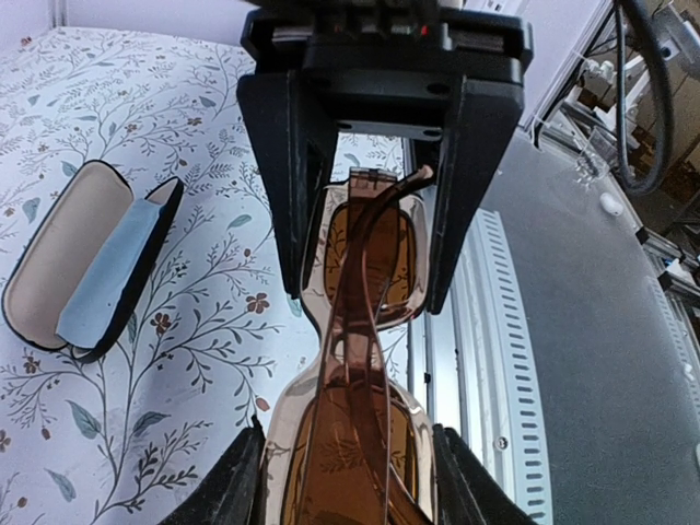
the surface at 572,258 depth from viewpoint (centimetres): 43
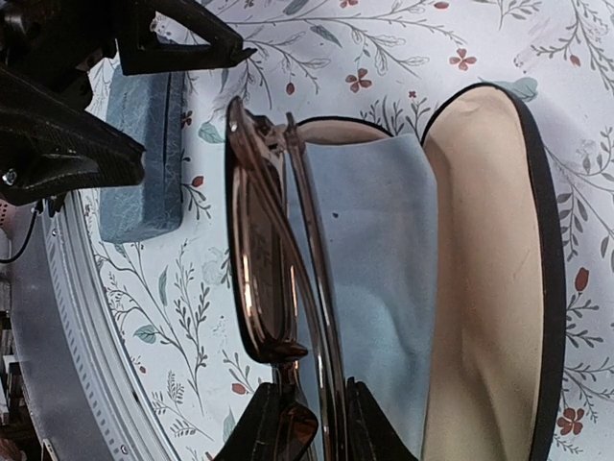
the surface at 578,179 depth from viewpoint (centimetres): 10
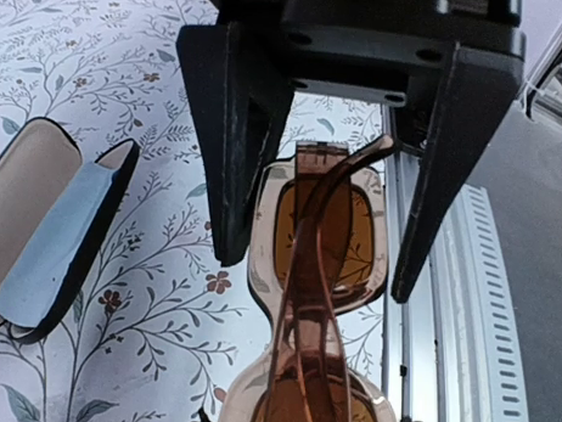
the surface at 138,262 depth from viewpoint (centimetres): 27
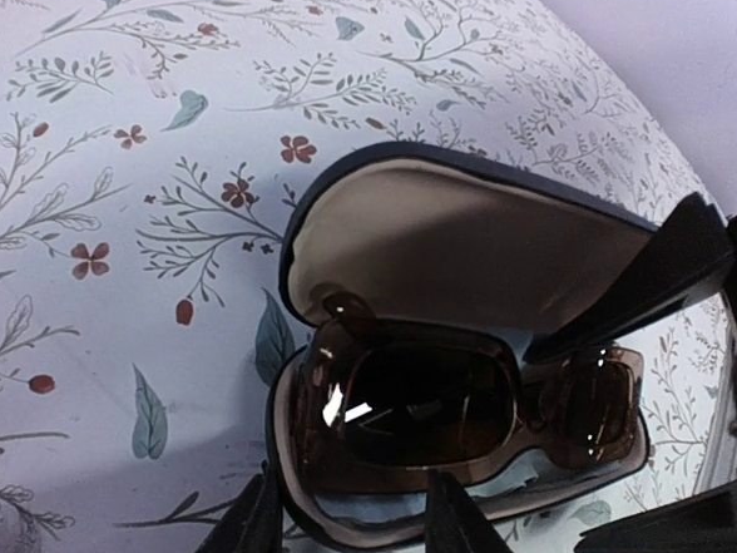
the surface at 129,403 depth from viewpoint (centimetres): 10
